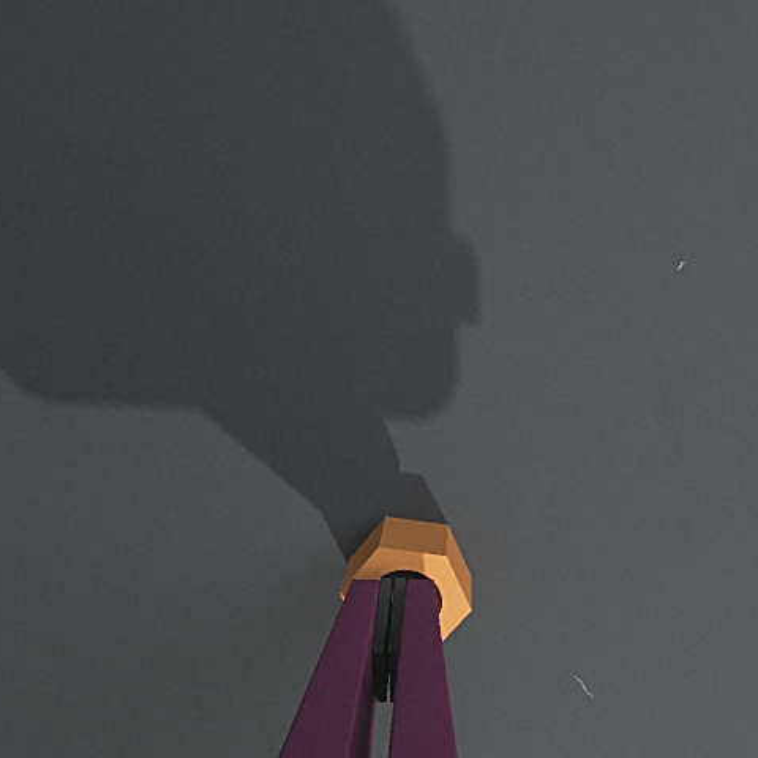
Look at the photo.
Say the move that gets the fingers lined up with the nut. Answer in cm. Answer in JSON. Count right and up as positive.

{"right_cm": 0.6, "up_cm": 0.8}

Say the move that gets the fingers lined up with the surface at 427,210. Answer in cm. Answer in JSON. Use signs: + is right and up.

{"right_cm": 0.8, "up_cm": 7.6}

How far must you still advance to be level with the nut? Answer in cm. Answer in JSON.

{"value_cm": 0.6}

